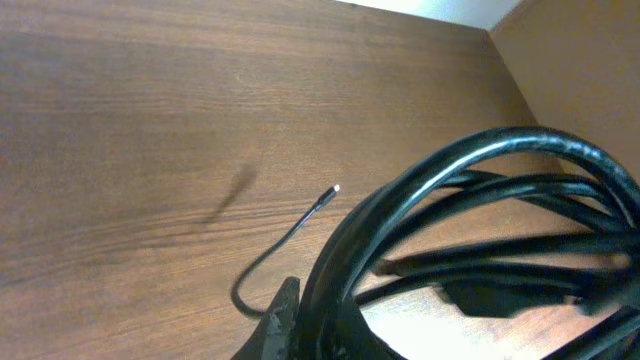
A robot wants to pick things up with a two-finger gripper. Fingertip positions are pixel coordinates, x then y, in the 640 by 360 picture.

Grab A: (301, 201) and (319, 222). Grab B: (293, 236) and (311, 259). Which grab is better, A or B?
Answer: A

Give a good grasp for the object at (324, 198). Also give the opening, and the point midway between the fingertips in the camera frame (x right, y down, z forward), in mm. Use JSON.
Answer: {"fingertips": [[303, 203], [319, 220]], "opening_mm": 30, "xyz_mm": [-12, 41, 423]}

